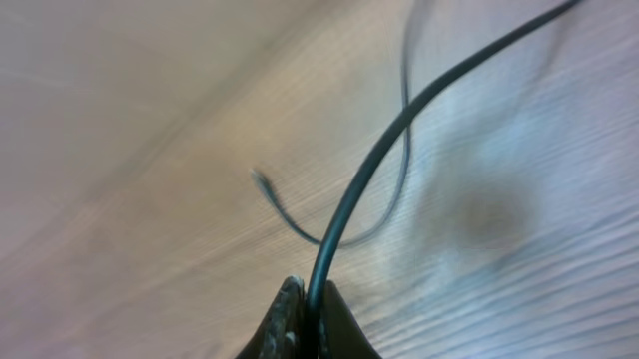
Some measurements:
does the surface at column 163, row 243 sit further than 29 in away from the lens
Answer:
no
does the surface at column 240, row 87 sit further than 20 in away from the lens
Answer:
no
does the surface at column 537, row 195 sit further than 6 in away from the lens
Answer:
yes
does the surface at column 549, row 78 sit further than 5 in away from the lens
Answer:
yes
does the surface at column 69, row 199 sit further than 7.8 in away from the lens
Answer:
yes
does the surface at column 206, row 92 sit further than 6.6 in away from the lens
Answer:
yes
